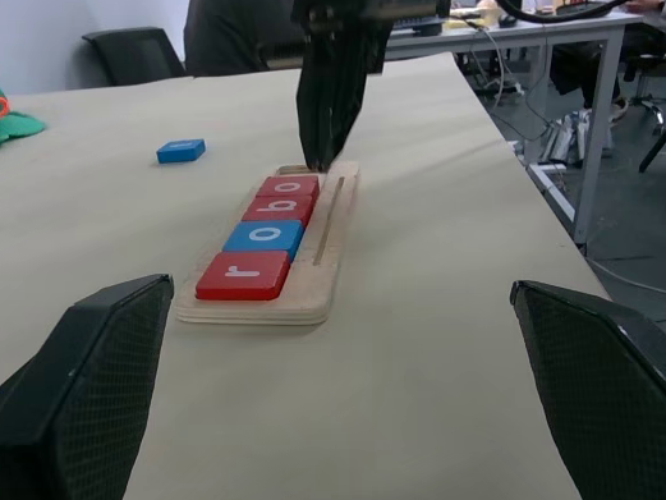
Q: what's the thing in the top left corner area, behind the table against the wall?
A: a black chair
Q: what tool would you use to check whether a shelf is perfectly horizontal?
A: a spirit level
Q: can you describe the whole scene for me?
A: a pale tabletop holds a light wooden tray with a row of lettered tiles, and there's a loose blue piece further back. a dark gripper frames the lower corners and another black tool hangs down near the tray. behind the table there's a black chair on the left and a cluttered desk with cables on the right.
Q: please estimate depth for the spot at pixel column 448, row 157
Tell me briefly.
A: 32.0 cm or so.
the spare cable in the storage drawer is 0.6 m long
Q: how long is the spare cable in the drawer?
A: 0.6 m
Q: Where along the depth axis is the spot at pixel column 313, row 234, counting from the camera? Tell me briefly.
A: 22.8 cm.
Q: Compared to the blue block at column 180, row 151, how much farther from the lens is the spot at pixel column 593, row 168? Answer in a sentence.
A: That's about 97.1 cm.
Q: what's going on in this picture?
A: a robot gripper is over a table with a wooden tray of red and blue letter tiles, and another dark robotic tool reaches in near the tray.
